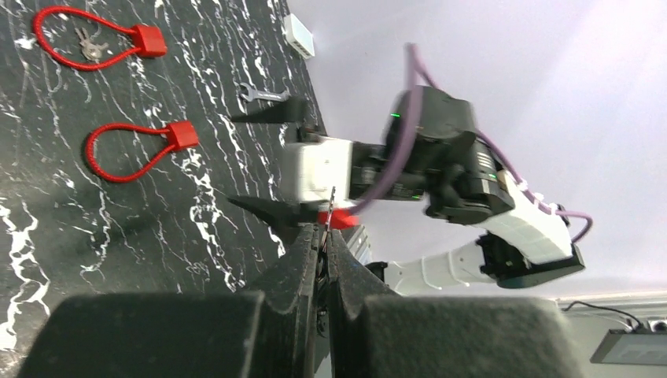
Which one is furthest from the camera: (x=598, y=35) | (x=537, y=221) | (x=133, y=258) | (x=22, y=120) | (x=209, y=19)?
(x=598, y=35)

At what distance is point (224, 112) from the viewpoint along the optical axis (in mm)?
541

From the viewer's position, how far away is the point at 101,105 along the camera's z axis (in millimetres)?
357

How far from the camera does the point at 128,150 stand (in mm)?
374

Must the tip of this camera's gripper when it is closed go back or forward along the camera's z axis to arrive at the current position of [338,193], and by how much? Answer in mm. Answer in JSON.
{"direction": "forward", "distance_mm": 106}

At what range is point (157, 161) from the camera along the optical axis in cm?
40.7

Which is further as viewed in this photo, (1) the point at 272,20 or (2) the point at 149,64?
(1) the point at 272,20

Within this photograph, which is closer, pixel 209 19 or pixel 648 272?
pixel 209 19

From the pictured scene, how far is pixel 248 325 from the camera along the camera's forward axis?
1.36 inches

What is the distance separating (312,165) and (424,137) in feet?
0.30

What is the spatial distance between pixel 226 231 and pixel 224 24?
1.191 feet

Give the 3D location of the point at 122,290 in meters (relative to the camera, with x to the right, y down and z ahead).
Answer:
(-0.205, 0.098, 0.337)

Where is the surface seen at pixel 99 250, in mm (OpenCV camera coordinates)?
(-220, 56, 325)

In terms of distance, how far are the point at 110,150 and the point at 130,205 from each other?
61 millimetres

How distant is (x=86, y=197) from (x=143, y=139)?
0.10 meters

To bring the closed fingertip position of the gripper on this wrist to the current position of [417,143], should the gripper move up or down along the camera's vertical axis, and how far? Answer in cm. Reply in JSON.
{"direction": "up", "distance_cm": 5.6}

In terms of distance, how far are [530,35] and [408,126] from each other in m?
0.67

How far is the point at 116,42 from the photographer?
1.273ft

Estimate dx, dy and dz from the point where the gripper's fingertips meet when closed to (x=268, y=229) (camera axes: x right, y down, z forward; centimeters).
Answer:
(-9.8, 4.6, 43.4)

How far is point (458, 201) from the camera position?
32.3 cm

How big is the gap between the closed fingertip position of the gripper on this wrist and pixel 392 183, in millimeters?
178

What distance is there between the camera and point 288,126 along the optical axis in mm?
724

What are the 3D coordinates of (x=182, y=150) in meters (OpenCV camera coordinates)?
(-0.188, -0.055, 0.443)

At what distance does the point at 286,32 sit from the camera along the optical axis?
2.637 ft

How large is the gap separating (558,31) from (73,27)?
2.793ft

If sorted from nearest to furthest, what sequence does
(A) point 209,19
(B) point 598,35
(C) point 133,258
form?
(C) point 133,258, (A) point 209,19, (B) point 598,35
